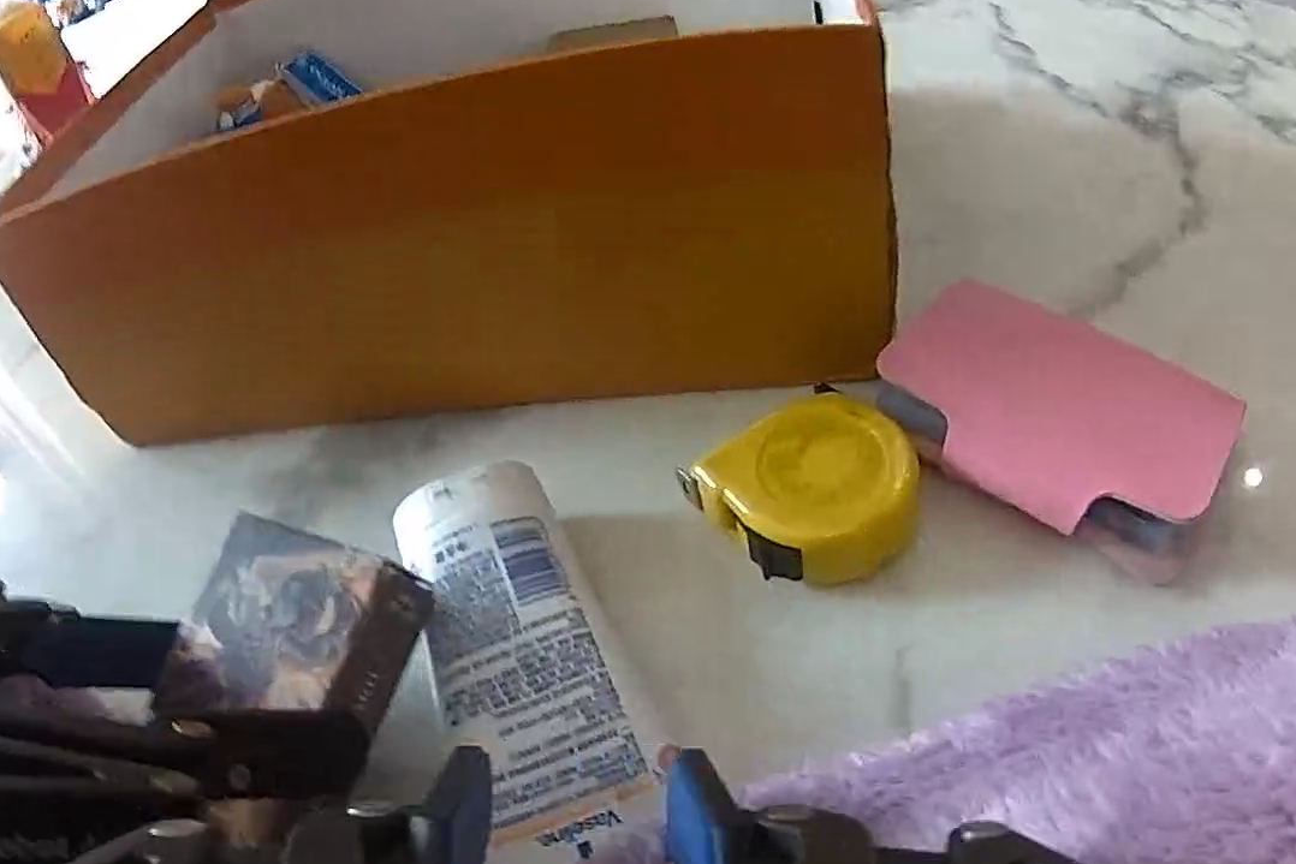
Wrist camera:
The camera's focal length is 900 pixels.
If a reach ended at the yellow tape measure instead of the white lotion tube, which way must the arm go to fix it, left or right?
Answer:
left
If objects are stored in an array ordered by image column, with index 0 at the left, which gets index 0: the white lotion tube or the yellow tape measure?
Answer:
the white lotion tube
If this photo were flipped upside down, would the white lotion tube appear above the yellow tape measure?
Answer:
yes
